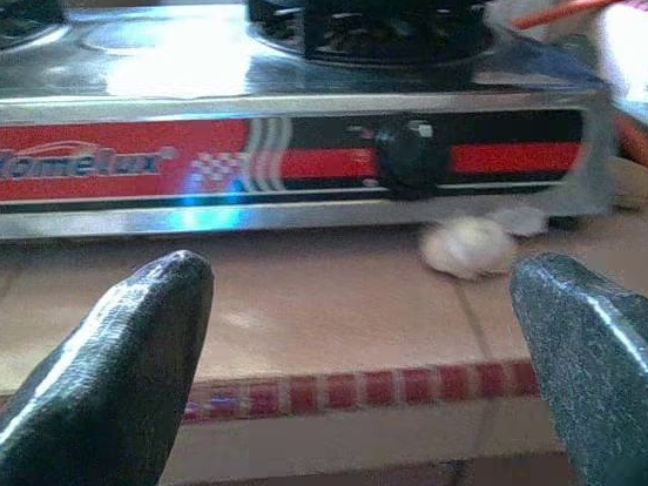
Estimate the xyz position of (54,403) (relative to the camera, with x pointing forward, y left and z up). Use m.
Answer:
(0.055, 0.031, -0.019)

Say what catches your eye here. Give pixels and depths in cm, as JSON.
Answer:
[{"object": "garlic bulb", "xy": [465, 245], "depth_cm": 28.4}]

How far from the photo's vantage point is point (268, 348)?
256mm

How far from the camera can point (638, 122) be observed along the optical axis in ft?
1.391

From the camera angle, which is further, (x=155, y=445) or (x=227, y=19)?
(x=227, y=19)

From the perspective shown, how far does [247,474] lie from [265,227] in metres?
0.143

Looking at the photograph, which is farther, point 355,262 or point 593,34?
point 593,34

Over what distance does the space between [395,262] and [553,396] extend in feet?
0.736

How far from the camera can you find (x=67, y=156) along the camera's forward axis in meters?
0.286

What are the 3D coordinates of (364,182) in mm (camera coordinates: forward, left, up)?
(295, -25, 38)

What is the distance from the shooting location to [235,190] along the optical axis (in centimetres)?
29.2

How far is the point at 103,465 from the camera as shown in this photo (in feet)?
0.198

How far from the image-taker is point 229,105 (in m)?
0.290

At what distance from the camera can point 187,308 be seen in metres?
0.085

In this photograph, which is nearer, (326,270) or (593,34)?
(326,270)

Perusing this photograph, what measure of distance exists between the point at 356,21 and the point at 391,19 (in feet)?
0.086

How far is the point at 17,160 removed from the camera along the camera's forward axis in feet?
0.935

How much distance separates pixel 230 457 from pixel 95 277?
0.142 meters
